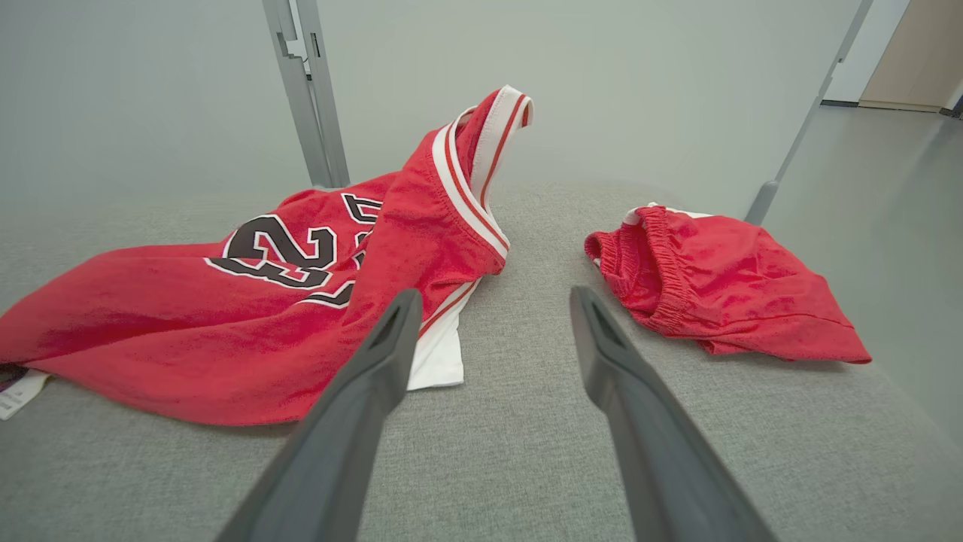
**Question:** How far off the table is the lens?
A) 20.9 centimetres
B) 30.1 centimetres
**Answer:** A)

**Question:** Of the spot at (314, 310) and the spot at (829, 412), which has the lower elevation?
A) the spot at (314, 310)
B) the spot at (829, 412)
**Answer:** B)

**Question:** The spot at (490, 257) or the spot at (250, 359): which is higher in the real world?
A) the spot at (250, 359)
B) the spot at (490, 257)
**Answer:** B)

